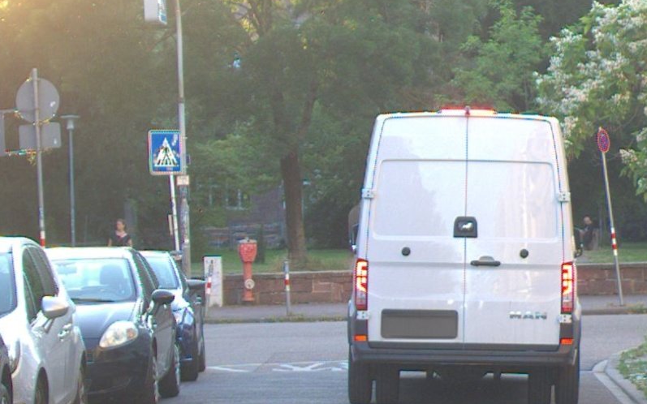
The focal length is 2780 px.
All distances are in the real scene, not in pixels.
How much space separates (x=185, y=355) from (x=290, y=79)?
43.1 meters

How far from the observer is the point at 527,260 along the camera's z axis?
76.8ft

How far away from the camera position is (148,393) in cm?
2433

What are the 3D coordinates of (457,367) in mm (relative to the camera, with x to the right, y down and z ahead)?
(1181, 1452, 24534)

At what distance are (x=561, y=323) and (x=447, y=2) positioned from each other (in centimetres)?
4910

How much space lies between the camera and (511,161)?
23.5 meters

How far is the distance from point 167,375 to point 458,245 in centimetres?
283

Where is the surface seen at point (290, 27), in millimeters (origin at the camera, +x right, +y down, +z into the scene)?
(-858, -4554, 73122)

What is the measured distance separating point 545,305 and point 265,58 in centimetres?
5334

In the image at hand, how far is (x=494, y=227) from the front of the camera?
23.4m

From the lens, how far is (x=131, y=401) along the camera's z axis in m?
25.8

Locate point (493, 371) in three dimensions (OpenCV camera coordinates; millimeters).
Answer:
(1505, 1491, 24488)

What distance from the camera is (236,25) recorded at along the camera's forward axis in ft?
227

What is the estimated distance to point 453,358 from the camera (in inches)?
921

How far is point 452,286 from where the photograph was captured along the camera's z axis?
76.9 ft

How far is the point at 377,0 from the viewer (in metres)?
68.7
